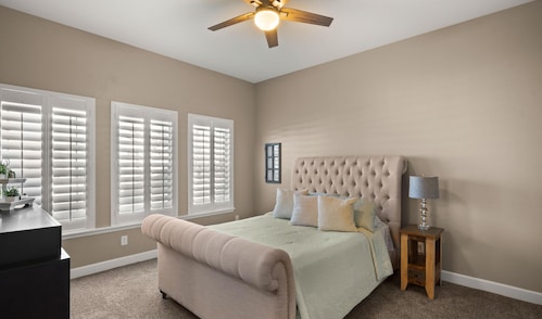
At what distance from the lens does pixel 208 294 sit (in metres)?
2.16

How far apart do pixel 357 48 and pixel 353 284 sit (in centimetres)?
293

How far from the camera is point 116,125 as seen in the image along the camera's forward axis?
364 cm

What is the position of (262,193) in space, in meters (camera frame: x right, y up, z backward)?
(-0.15, -0.64, -5.12)

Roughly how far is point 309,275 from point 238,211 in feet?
10.4

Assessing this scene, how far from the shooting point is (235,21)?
8.45ft

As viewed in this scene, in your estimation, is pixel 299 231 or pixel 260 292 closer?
pixel 260 292

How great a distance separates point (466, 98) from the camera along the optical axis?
2.90 metres

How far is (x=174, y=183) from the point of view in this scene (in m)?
4.13

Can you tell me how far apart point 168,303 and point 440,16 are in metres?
4.02

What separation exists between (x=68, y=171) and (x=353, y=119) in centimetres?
358

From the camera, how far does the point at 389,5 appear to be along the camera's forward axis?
8.82 feet

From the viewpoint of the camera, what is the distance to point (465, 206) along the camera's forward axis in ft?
9.37

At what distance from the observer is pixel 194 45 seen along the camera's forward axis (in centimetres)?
371

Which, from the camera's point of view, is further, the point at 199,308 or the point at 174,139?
the point at 174,139

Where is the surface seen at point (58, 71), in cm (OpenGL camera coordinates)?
(-236, 98, -325)

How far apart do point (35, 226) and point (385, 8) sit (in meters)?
3.29

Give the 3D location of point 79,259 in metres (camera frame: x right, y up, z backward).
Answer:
(-2.23, -1.18, -3.32)

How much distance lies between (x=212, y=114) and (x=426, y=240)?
3.56 metres

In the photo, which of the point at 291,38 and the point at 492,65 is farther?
the point at 291,38

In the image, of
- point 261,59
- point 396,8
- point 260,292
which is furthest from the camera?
point 261,59

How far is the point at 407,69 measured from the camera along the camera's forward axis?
334 centimetres

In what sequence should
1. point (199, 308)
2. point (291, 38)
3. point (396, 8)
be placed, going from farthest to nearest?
1. point (291, 38)
2. point (396, 8)
3. point (199, 308)
